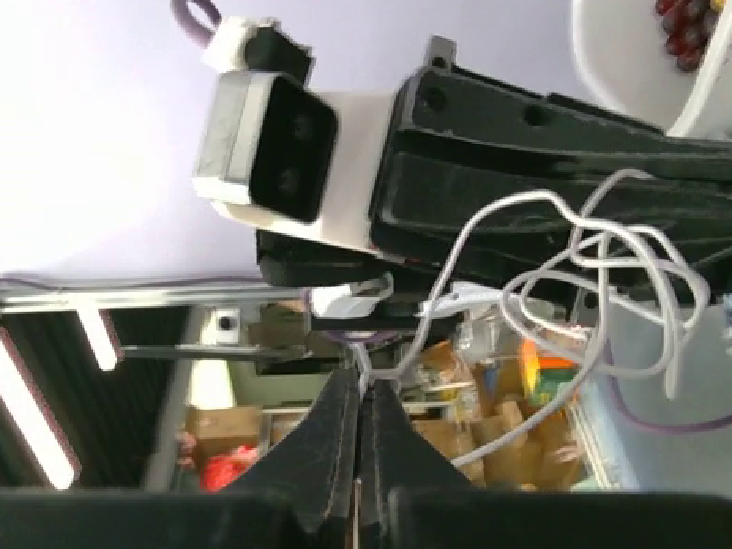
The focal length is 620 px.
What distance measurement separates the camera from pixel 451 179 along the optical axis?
19.8 centimetres

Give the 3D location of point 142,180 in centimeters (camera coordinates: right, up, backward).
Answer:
(-29.5, 12.3, -82.4)

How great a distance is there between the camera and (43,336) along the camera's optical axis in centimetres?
337.2

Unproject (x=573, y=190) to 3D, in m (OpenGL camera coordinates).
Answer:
(0.062, 0.025, -0.186)

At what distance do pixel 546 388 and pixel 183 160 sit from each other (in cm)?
68.0

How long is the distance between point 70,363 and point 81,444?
0.49 m

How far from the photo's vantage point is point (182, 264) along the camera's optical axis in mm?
911

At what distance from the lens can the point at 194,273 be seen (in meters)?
0.92

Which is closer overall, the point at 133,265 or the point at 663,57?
the point at 663,57

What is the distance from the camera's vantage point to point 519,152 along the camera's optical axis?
19.6 cm

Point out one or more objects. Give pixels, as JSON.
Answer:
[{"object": "white cable", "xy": [450, 265]}]

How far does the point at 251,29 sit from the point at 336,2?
21.20 inches

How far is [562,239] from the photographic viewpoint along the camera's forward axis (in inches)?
8.23

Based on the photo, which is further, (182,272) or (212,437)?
(212,437)

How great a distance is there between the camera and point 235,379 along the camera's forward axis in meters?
4.60

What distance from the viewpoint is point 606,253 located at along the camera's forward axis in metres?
0.20

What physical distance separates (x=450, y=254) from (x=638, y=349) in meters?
0.70

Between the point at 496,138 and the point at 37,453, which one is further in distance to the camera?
the point at 37,453
